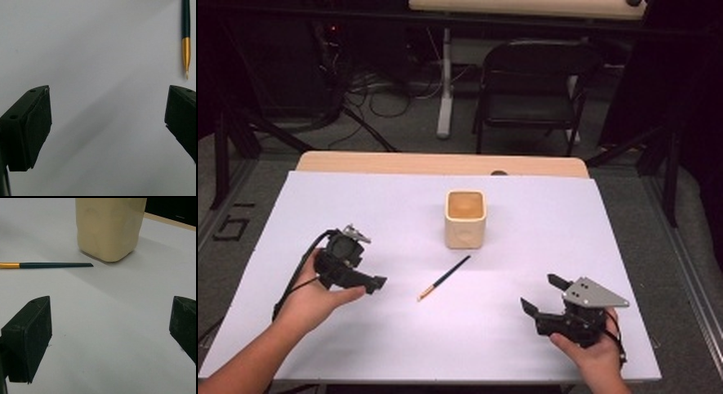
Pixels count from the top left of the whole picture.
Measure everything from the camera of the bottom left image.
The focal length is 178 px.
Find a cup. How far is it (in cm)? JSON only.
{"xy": [110, 226], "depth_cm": 23.4}
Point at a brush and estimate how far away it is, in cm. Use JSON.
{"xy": [43, 264], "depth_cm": 26.7}
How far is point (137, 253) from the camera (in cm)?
30.8
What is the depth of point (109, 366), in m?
0.161
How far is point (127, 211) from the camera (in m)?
0.226
